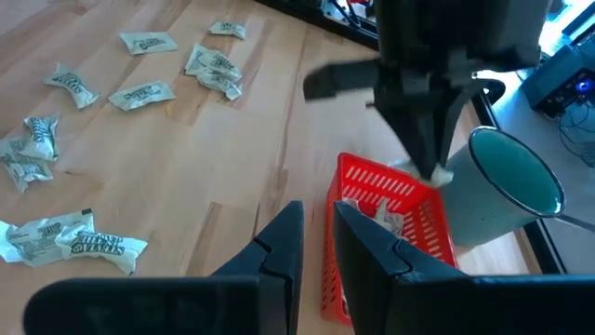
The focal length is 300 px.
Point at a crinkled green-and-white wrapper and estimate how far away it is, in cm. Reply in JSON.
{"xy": [128, 99], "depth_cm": 30.8}
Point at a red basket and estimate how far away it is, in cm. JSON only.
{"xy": [368, 181], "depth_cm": 31.0}
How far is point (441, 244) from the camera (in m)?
0.276
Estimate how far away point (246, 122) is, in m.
0.351
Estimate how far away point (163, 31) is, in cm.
39.7
